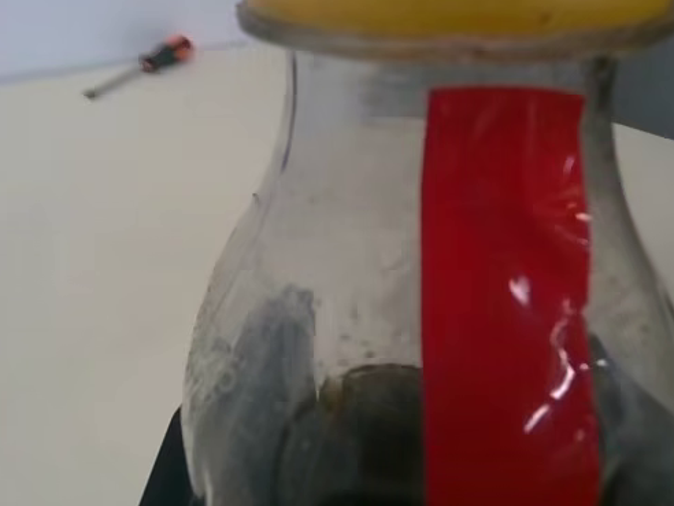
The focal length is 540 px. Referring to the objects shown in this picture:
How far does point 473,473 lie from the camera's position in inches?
2.30

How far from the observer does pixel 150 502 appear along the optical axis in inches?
2.62

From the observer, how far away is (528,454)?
0.191 feet

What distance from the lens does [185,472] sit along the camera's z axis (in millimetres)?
65

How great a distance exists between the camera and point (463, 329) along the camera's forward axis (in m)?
0.083

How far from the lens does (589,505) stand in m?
0.059

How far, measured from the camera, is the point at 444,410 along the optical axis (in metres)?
0.065

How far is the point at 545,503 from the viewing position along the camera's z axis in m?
0.058

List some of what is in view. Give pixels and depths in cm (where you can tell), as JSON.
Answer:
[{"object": "red-handled screwdriver", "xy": [165, 56]}, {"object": "red label strip", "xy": [500, 332], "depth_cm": 8.0}]
